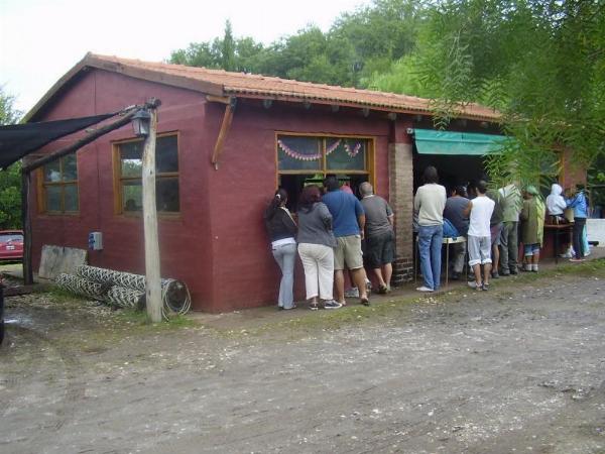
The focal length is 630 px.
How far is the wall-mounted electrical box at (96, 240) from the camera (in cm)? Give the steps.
Opposite edges: (95, 231), (95, 250)
True size ~ 34.3 cm
Size in the image = 250 - 231 = 19 px
Distance = focal length * true size / size in the image = 630 * 34.3 / 19 = 1137.3 cm
